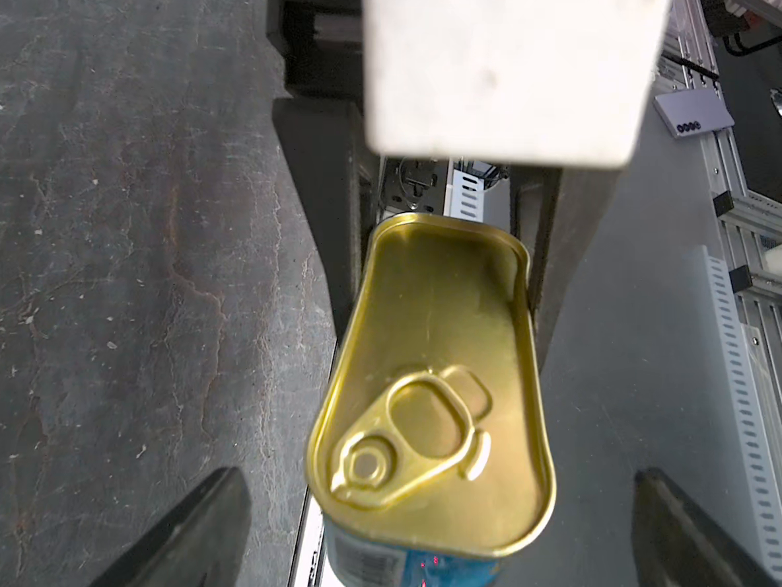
Prompt: How far apart are the jaw tips and the tin near (430, 478)? [centimetres]
Response: 0.4

